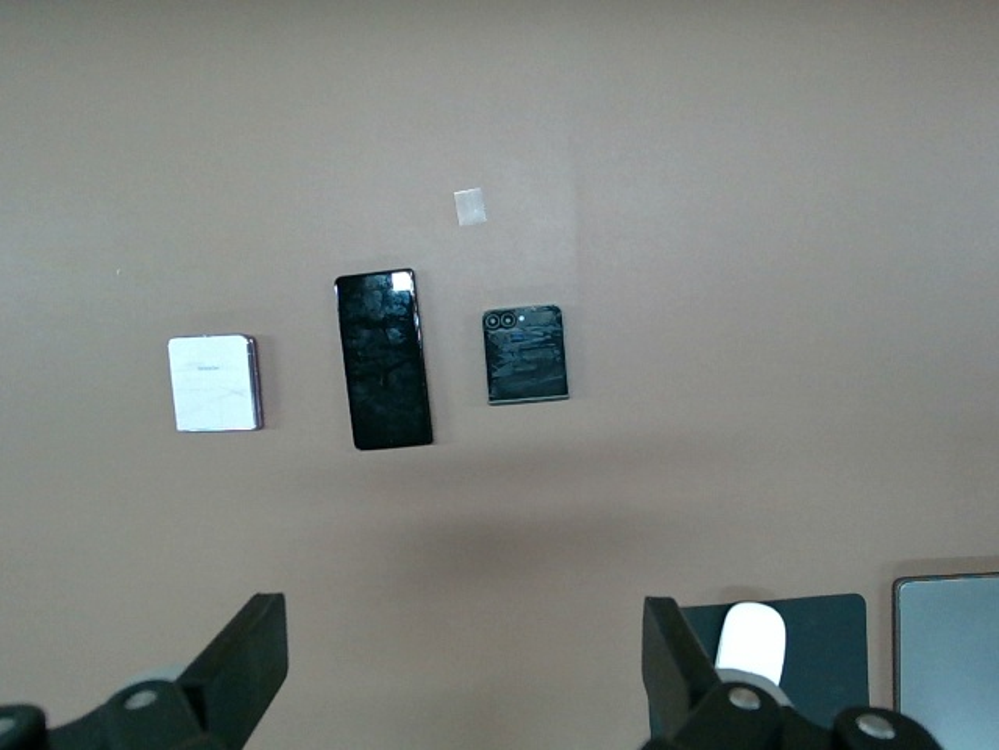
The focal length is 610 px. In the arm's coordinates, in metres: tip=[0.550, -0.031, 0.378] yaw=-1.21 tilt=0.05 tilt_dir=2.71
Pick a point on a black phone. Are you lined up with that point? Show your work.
Black phone: at (376, 303)
Spot straight below the gripper: (507, 399)
Gap right in the picture ≈ -0.113 m
Gap up in the picture ≈ 0.086 m
Picture right, in the arm's axes = (cos(yaw), sin(yaw)) = (cos(-1.21), sin(-1.21)) = (0.353, -0.936)
Picture up, in the arm's axes = (-sin(yaw), cos(yaw)) = (0.936, 0.353)
Move = gap right · picture right + gap up · picture up = -0.113 · (0.353, -0.936) + 0.086 · (0.936, 0.353) = (0.041, 0.136) m
Goal = tip + move = (0.550, -0.031) + (0.041, 0.136) = (0.591, 0.105) m
Distance to move = √(0.041² + 0.136²) = 0.142 m
Lined up (within 0.02 m)? 0.142 ≥ 0.02, so no
